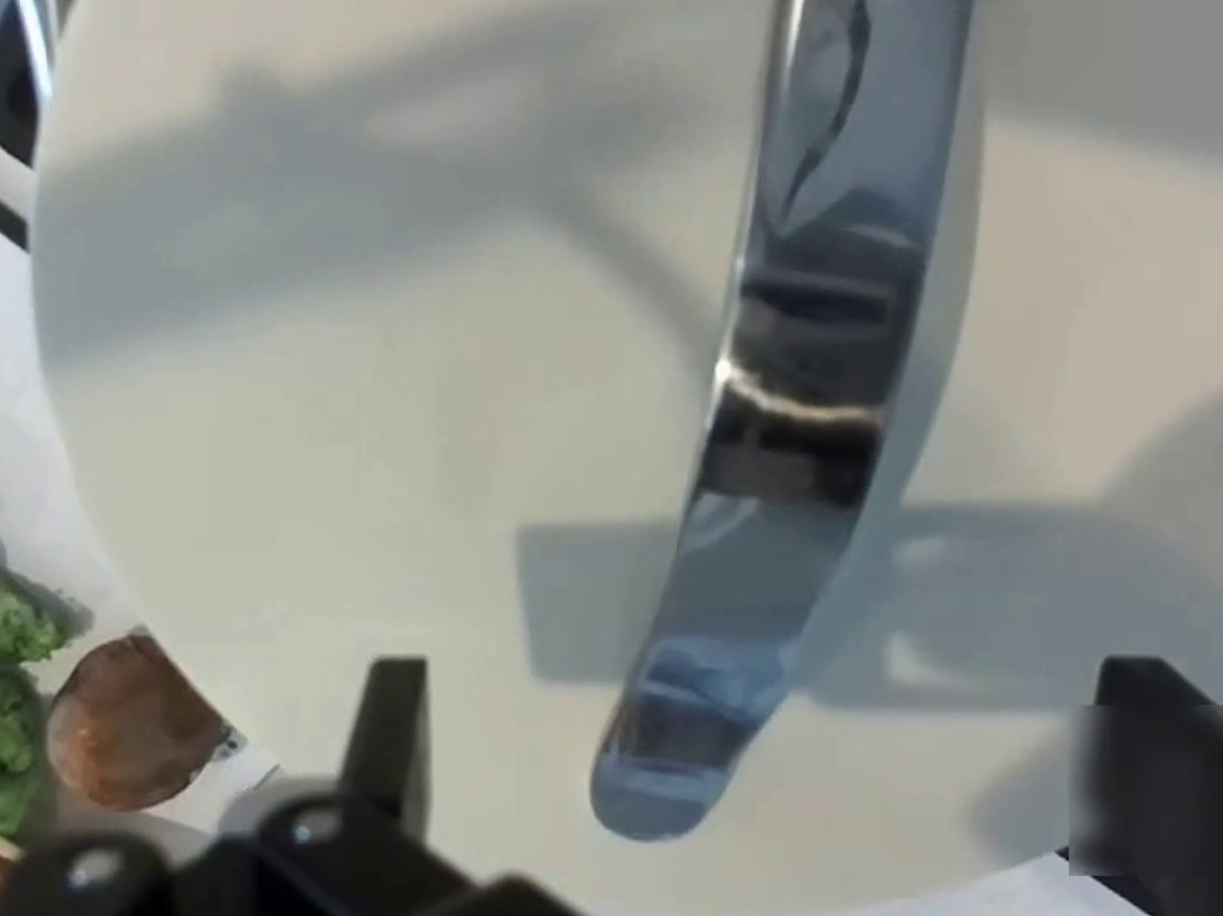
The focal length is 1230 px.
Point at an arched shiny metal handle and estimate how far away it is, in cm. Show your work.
Pixel: (803, 380)
Edges: (715, 378), (889, 419)
Size in pixels = √((889 − 715)² + (419 − 378)²) = 179 px
True size ≈ 2.1 cm
Distance = focal length × true size ÷ size in pixels = 1230 × 2.1 ÷ 179 = 14.4 cm
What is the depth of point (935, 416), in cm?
16.6
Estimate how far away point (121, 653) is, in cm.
37.0
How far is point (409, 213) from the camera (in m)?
0.154
